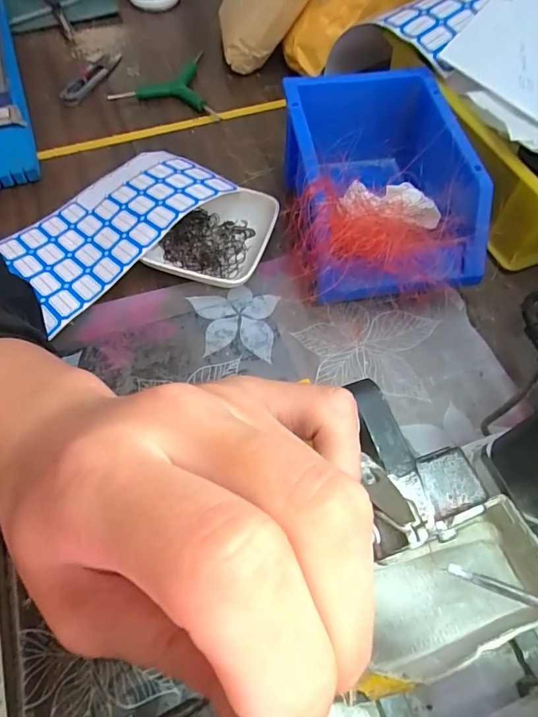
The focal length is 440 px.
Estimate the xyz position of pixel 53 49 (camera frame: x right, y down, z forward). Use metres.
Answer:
(-0.255, -0.366, 0.525)

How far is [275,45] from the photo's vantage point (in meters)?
0.474

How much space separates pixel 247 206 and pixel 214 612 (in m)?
0.354

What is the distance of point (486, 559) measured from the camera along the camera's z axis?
232 millimetres

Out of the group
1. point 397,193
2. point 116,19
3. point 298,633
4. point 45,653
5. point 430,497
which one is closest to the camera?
point 298,633

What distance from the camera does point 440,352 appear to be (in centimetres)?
32.5

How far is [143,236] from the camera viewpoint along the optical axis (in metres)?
0.339

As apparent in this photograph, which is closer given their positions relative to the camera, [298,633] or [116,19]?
[298,633]

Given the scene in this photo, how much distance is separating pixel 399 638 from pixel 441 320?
215 mm

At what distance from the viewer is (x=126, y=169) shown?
0.397 meters

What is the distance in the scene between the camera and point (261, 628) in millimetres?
62

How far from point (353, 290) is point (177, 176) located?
18.6 cm

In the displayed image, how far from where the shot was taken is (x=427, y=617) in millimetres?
220

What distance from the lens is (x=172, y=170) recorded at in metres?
0.387

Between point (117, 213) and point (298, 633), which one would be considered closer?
point (298, 633)

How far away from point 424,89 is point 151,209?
0.238m

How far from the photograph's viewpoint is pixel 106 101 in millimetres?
464

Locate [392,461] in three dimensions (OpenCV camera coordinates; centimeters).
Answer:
(4.1, 3.5, 14.9)

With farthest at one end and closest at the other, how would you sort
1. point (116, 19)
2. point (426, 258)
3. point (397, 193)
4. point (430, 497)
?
point (116, 19) → point (397, 193) → point (426, 258) → point (430, 497)

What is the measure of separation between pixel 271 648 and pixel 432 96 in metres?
0.402

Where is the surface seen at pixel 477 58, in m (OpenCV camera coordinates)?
(0.163, -0.234, 0.346)

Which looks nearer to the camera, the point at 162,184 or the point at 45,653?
the point at 45,653

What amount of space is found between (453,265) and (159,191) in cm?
23.9
